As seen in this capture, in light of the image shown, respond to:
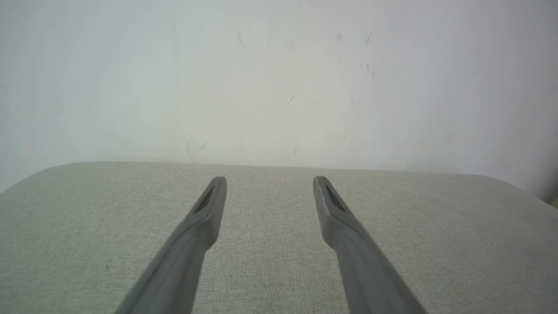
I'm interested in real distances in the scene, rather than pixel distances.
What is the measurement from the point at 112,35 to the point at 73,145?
278 mm

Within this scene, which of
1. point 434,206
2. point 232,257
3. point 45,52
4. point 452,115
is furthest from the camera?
point 452,115

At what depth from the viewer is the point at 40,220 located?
260mm

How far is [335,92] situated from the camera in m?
0.506

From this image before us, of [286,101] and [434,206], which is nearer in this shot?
[434,206]

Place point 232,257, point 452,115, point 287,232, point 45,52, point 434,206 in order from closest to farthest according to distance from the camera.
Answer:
point 232,257 < point 287,232 < point 434,206 < point 45,52 < point 452,115

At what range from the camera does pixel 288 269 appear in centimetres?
21.7

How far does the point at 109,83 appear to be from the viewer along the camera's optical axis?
44.3 centimetres

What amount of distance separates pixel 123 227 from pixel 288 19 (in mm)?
456

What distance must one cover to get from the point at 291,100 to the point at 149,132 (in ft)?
1.111

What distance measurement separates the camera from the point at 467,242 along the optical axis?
26.1cm

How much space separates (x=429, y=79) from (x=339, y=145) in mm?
268

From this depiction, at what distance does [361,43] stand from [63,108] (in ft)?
2.194

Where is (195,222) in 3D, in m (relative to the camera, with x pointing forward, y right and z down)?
(0.075, -0.029, 0.025)

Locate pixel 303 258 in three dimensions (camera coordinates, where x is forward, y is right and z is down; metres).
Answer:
(0.230, 0.027, 0.117)

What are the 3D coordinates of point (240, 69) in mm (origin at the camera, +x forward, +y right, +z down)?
(463, -81, -177)

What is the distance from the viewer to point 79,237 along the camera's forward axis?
0.245 meters

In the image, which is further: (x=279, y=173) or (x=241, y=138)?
(x=241, y=138)

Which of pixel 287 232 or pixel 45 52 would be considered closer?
pixel 287 232

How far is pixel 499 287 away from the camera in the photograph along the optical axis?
20.8cm

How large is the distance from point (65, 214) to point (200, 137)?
285 mm

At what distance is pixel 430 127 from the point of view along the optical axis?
573 mm

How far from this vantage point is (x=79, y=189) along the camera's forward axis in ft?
1.067
